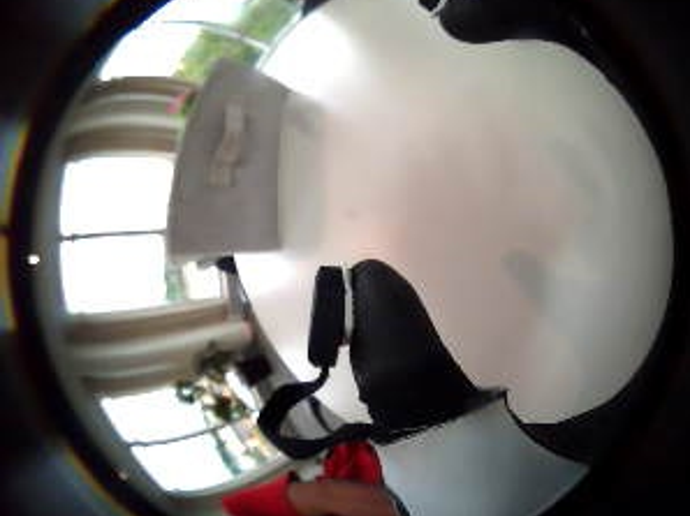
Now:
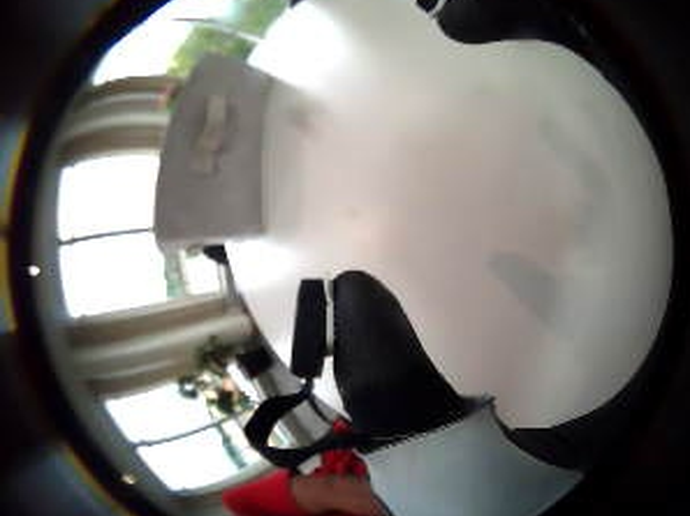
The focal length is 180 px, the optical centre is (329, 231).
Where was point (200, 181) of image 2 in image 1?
[218, 195]
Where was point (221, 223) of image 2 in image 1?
[238, 239]
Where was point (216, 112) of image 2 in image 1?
[234, 122]
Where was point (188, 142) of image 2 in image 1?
[206, 153]
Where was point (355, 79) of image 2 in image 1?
[381, 102]
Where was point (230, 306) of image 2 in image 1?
[231, 313]
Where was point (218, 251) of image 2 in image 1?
[224, 258]
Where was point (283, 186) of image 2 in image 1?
[303, 203]
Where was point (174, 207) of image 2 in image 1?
[191, 220]
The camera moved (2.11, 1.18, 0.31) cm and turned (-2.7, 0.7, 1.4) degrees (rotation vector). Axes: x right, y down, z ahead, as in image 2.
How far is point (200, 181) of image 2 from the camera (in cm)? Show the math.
Match in image 1: (218, 195)
Lens distortion: too large to triangulate
Estimated depth ~ 18.7 cm
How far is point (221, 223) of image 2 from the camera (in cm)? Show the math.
Match in image 1: (238, 239)
Lens distortion: too large to triangulate
Estimated depth ~ 20.5 cm
